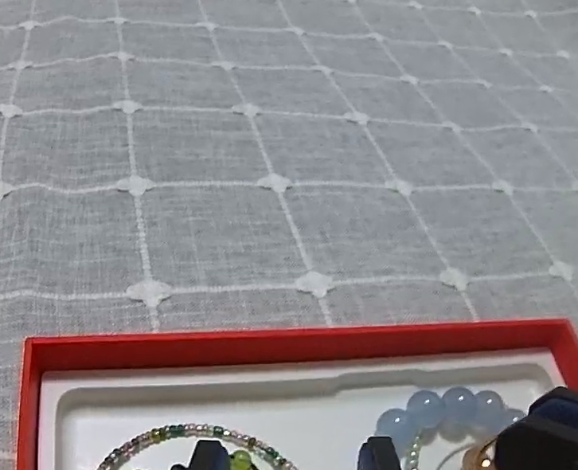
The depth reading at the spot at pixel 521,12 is 56.5 centimetres.
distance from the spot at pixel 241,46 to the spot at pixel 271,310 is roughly 23.9 centimetres
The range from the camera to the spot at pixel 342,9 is 48.6 centimetres.
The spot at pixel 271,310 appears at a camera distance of 24.1 centimetres.
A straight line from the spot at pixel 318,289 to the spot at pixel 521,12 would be 47.6 centimetres long.
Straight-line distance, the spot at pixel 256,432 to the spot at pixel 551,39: 54.6 centimetres.
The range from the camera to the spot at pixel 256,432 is 16.0 centimetres.
